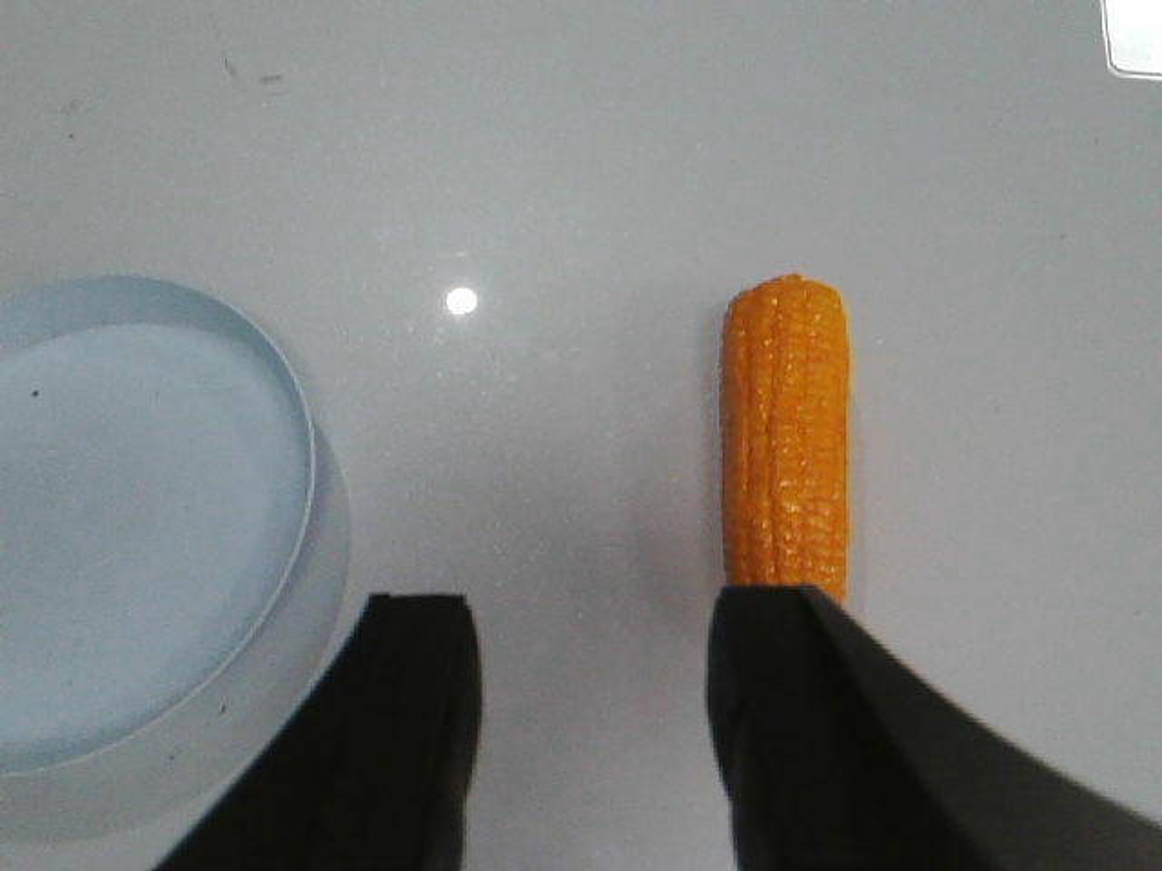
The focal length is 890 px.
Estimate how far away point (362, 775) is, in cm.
8.0
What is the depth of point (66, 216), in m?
0.386
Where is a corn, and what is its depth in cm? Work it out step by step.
Pixel: (785, 331)
Opposite edges: (720, 436), (844, 437)
Size in pixels = √((844 − 720)² + (437 − 436)²) = 124 px
Real size ≈ 4.0 cm
Distance from the camera = focal length × real size ÷ size in pixels = 890 × 4.0 ÷ 124 = 28.7 cm
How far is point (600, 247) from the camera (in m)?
0.366
